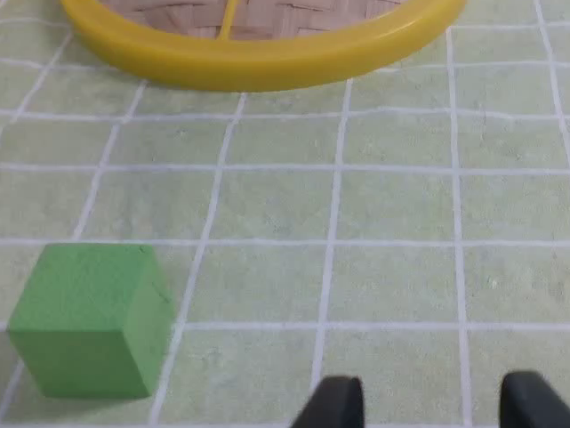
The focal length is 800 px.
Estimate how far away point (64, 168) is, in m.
0.338
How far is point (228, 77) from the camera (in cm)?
37.1
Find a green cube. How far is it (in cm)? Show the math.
Pixel: (92, 314)
Edge pixels: (9, 321), (172, 321)
Size in the image = 172 - 9 = 163 px
True size ≈ 5.1 cm
Distance = focal length · true size / size in the image = 800 · 5.1 / 163 = 25.0 cm
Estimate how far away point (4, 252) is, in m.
0.304
